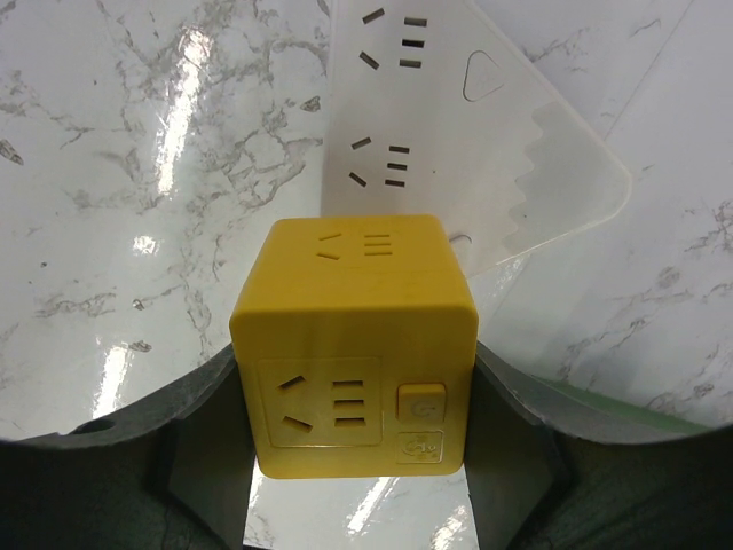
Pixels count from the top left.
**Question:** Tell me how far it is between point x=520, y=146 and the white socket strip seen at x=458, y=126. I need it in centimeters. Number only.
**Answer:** 3.0

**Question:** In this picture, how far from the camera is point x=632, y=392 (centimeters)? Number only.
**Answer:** 27.9

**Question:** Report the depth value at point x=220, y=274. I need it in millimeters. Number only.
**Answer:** 217

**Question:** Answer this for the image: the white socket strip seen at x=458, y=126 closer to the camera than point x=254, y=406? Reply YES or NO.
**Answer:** NO.

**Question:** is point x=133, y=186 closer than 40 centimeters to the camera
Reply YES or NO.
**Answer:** YES.

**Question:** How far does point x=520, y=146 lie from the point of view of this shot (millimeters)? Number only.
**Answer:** 201

